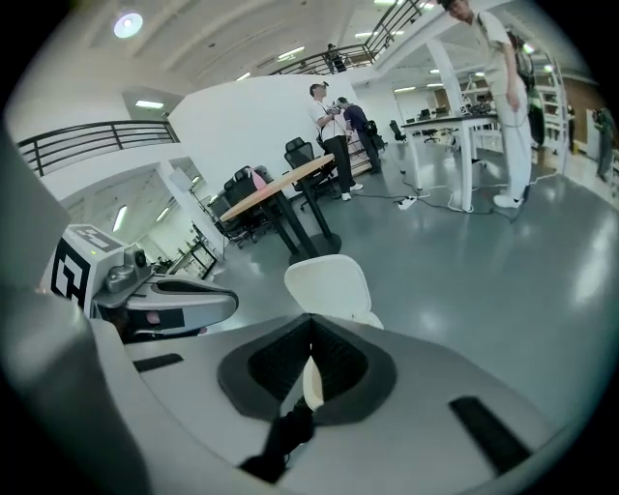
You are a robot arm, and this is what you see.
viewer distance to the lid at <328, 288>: 34.4 cm.
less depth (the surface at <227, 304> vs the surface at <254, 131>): The surface at <227, 304>.
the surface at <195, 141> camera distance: 238.2 cm.
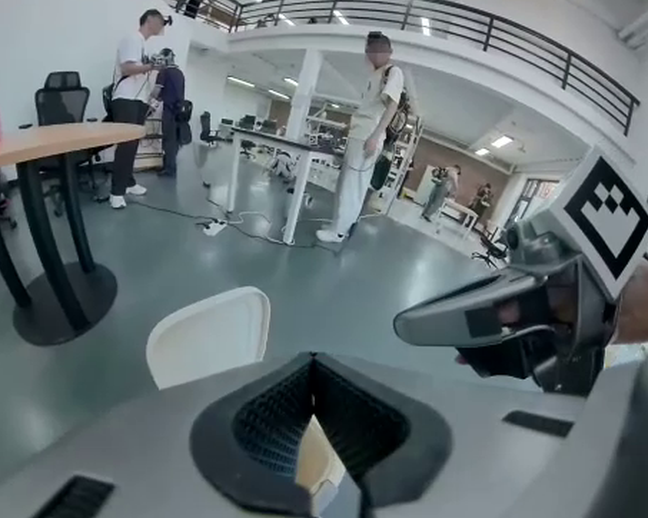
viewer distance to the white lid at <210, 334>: 26.4 cm.
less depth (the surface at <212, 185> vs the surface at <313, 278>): The surface at <313, 278>.
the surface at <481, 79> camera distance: 193.8 cm.
